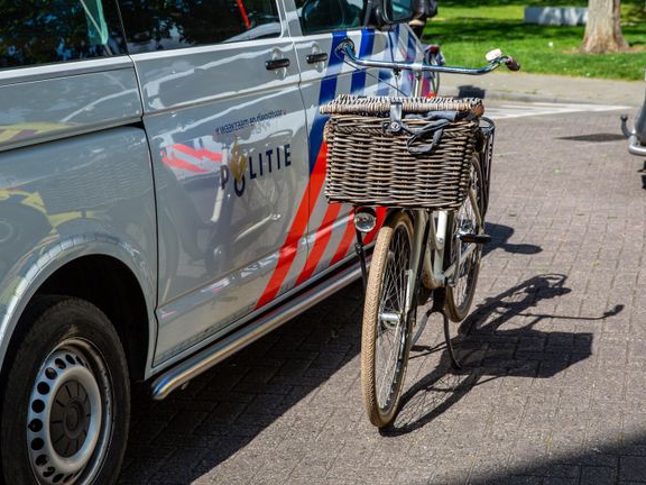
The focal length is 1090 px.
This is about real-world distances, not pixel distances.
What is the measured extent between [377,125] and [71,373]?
1496 millimetres

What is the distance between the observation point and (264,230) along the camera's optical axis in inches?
185

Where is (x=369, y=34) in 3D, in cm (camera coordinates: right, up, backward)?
(25, 111, -582)

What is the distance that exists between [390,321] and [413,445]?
51 cm

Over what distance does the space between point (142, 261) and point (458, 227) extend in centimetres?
206

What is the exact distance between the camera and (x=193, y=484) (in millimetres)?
4089

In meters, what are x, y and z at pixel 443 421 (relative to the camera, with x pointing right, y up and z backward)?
(0.51, -0.76, -4.64)

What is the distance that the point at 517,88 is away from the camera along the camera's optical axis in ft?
53.5

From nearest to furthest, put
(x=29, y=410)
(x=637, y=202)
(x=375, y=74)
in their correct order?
(x=29, y=410) → (x=375, y=74) → (x=637, y=202)

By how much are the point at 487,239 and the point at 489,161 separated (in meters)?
0.50

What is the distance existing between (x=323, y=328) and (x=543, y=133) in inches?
290

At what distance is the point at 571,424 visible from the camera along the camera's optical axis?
15.0 ft

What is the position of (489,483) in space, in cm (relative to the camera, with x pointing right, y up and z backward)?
(62, -89, -404)

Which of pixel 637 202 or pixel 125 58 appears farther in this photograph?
pixel 637 202

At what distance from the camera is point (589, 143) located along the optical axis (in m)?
11.8

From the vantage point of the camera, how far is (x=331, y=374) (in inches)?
205

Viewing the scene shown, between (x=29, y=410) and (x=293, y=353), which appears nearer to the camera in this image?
(x=29, y=410)

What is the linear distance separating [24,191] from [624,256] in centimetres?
500

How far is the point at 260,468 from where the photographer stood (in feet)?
13.8

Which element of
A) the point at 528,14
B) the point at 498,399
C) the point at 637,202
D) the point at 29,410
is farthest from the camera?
the point at 528,14

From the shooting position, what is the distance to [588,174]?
400 inches

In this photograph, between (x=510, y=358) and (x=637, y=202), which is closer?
(x=510, y=358)

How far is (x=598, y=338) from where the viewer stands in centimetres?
568
